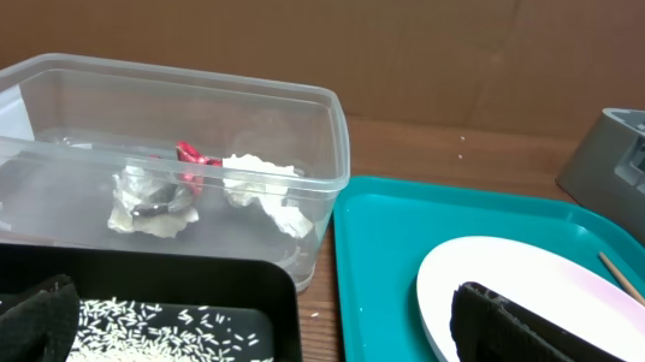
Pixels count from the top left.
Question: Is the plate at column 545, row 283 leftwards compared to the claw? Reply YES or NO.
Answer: NO

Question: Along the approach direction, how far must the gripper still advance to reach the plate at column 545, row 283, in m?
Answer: approx. 0.176 m

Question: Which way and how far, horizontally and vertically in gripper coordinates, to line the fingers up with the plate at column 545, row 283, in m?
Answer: 0.234 m right, 0.164 m down

